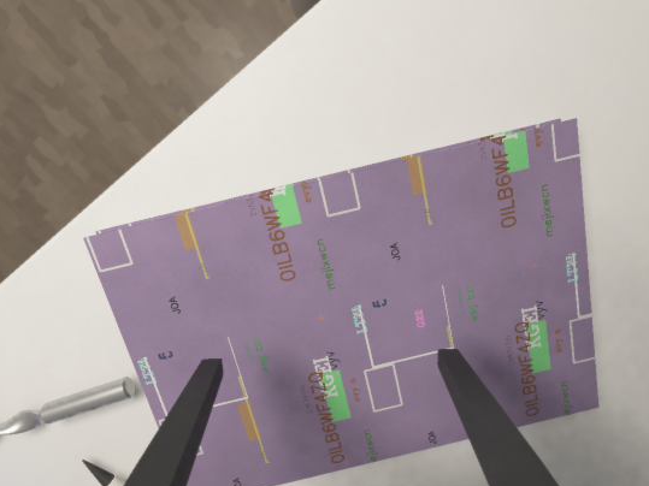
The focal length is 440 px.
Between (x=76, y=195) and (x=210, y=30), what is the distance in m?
0.526

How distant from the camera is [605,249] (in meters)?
0.213

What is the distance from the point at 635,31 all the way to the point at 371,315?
0.166m

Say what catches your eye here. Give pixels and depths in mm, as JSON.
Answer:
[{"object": "book", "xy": [363, 306], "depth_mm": 199}]

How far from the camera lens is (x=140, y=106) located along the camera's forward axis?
3.499 feet

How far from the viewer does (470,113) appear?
0.630ft

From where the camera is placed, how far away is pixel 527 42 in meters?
0.186

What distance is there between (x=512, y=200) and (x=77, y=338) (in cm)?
20.8

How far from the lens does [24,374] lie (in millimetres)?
211

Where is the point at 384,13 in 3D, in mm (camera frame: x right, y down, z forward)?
(25, -93, 180)

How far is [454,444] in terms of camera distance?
0.237 meters

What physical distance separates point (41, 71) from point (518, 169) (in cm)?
118.6

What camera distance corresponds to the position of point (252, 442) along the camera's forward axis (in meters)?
0.214

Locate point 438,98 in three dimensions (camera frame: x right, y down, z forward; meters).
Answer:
(0.049, -0.062, 0.190)

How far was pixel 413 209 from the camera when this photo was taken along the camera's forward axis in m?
0.189
